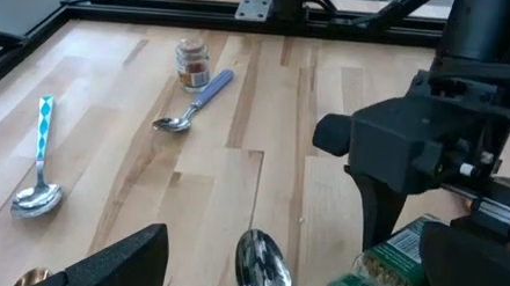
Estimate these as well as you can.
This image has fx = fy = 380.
**Question:** What left-right and up-down translation of the end effector aligns it with the jar at [379, 285], leaving depth alone (millimeters)? Answer in JSON. Use signs: + is right and up.
**Answer:** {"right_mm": 69, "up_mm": -100}

**Question:** What is the projected distance from the fingertips to the jar at [379, 285] along the approach direction (millimeters)? Answer in JSON.
**Answer:** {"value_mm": 112}

